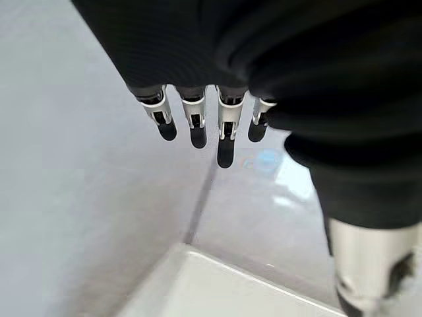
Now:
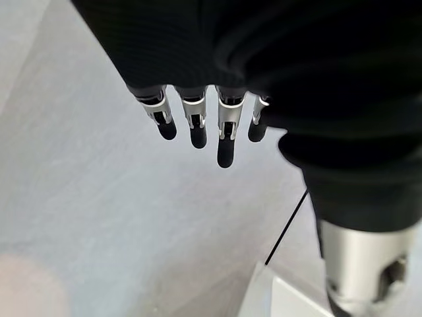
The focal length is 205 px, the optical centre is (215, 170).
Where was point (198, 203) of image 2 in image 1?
[89, 190]
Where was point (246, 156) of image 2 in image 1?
[139, 135]
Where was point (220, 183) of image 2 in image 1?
[113, 166]
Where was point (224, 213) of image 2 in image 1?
[120, 197]
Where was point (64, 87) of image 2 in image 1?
out of view
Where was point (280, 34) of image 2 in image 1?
on the gripper
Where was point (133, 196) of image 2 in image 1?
[3, 191]
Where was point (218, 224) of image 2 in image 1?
[114, 210]
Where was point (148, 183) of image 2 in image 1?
[21, 173]
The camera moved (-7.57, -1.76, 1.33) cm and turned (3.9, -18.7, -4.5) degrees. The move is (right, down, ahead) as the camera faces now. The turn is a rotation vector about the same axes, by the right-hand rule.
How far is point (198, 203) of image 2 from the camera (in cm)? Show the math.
Match in image 1: (89, 190)
Lens distortion: small
With the camera's turn undone = (89, 190) rotated by (-3.9, 18.7, 4.5) degrees = (166, 194)
Disparity in x = 166 - 198 = -32 px
Pixels from centre = 166 - 215 = -49 px
Depth = (focal length * move right - pixels from centre * move ahead) / disparity = (205 * (-7.57) - (-49) * 1.33) / (-32) = (-1551.85 - (-65.17)) / (-32) = -1486.68 / (-32) = 46.5 cm
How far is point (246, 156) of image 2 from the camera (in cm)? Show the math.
Match in image 1: (139, 135)
Lens distortion: small
With the camera's turn undone = (139, 135) rotated by (-3.9, 18.7, 4.5) degrees = (212, 148)
Disparity in x = 212 - 246 = -34 px
Pixels from centre = 212 - 215 = -3 px
Depth = (focal length * move right - pixels from centre * move ahead) / disparity = (205 * (-7.57) - (-3) * 1.33) / (-34) = (-1551.85 - (-3.99)) / (-34) = -1547.86 / (-34) = 45.5 cm
